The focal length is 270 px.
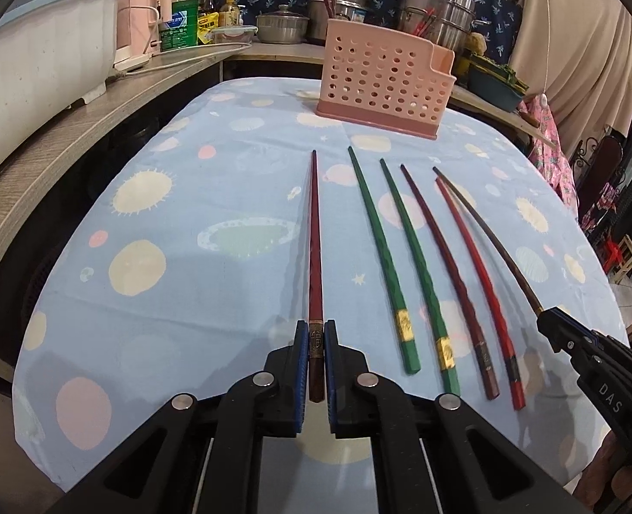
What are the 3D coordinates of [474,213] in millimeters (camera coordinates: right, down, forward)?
(161, -44, 232)

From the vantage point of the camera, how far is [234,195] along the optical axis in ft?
0.690

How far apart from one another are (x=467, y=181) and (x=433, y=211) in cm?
10.1

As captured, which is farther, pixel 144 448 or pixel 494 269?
pixel 494 269

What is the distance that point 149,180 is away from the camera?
0.704 feet

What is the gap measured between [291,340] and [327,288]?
0.041 meters

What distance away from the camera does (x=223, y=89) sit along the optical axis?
0.388 m

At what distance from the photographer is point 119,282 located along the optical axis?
146 mm

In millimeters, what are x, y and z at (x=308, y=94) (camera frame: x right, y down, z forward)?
(-13, -280, 396)

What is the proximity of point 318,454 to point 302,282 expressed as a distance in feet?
0.338

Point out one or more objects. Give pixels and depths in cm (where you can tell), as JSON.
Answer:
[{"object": "maroon chopstick", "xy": [454, 272], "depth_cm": 18.2}, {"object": "blue patterned tablecloth", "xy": [185, 289], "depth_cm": 15.2}, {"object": "white tub", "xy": [34, 60]}, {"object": "wooden counter", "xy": [56, 150]}, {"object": "bright red chopstick", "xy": [485, 280], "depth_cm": 18.2}, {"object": "pink perforated holder", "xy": [380, 86], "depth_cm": 29.1}]

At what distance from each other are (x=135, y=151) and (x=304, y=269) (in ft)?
1.585

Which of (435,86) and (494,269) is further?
(435,86)

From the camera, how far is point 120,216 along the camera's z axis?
182 mm

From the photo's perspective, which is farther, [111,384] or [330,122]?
[330,122]

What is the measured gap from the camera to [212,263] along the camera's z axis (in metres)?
0.167

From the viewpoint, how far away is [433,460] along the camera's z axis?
0.052 m

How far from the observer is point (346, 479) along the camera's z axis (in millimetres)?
96
